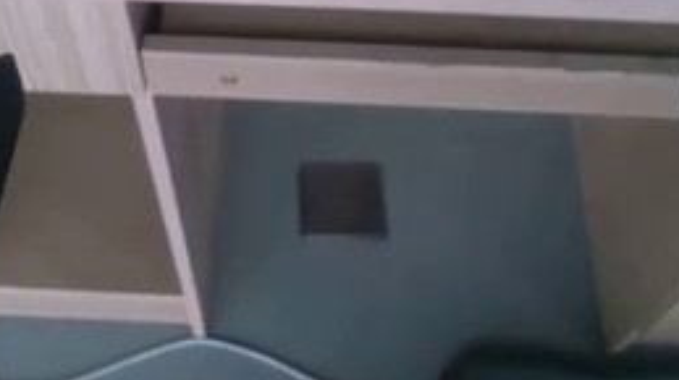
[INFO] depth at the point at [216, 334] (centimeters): 101.3
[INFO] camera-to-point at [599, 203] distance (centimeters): 107.4
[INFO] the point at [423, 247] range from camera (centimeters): 109.0
